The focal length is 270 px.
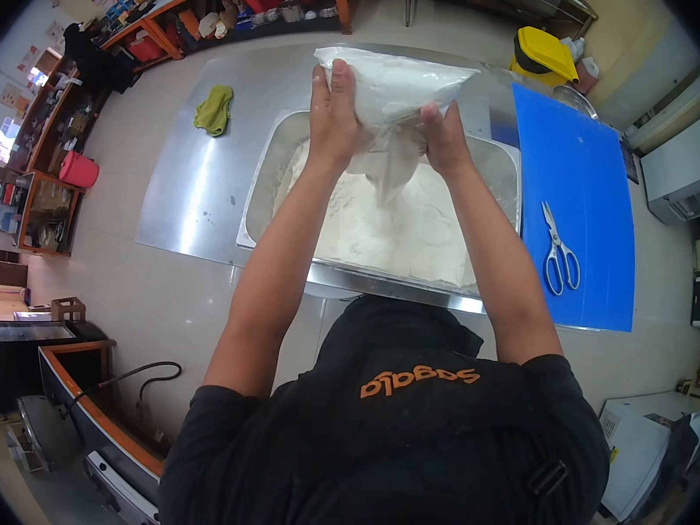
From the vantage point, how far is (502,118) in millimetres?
624

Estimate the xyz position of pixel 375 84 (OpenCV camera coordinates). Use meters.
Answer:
(0.025, -0.171, 0.216)

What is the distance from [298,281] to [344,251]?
0.288m

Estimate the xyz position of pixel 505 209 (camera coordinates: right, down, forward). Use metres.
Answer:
(0.320, -0.110, 0.481)

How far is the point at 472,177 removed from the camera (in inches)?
11.48

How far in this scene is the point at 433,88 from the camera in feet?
0.677

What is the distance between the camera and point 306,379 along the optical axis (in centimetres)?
26.0

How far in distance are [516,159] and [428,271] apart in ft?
1.027

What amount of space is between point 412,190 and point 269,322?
1.487ft

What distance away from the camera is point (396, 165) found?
0.321 meters

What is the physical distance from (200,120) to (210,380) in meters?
0.796

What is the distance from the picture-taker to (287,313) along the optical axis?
1.076ft

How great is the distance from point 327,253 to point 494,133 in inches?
22.33

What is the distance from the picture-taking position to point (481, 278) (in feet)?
1.073

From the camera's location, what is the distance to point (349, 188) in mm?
604

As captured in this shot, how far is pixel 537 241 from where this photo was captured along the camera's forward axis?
1.506 ft

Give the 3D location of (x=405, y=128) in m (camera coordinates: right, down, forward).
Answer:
(0.062, -0.150, 0.271)
